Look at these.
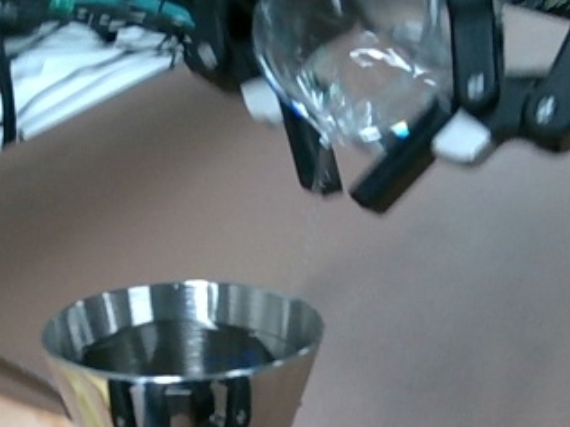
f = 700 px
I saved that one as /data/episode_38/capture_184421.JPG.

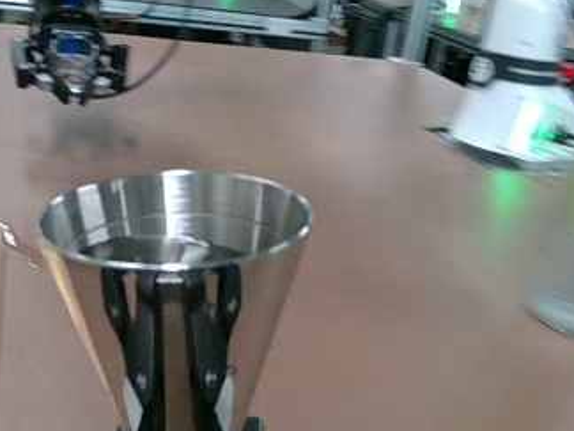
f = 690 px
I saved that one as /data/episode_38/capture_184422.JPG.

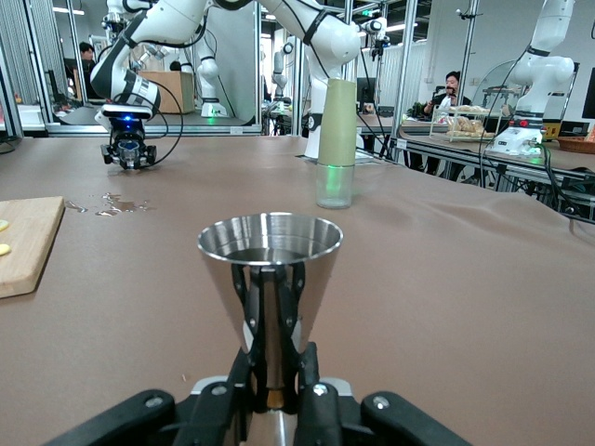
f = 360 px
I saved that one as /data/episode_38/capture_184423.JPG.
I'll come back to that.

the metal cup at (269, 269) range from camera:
3.8in
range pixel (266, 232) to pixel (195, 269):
13.0in
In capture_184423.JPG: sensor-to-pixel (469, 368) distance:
11.6in
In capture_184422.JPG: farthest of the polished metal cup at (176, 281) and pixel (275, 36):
pixel (275, 36)
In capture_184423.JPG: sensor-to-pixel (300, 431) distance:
3.6in
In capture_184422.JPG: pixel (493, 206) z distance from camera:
33.7in
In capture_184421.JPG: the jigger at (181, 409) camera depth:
3.8in
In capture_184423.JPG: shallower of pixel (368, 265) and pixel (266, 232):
pixel (266, 232)
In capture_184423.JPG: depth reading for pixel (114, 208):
25.6in
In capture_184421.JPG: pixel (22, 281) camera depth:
15.1in
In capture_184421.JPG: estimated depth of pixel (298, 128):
10.0in
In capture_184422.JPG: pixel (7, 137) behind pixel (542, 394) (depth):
12.2in
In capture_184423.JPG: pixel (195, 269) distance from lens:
17.3in
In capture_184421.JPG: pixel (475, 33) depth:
8.8in
